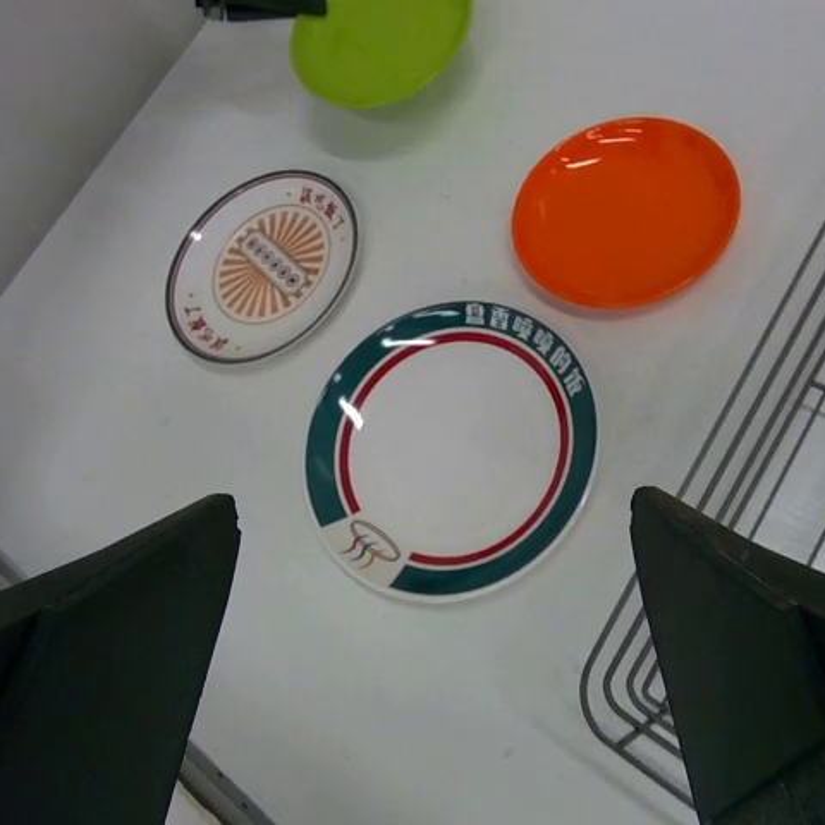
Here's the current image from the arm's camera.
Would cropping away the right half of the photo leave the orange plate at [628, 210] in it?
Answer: No.
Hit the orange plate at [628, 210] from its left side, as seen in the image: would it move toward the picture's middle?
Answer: No.
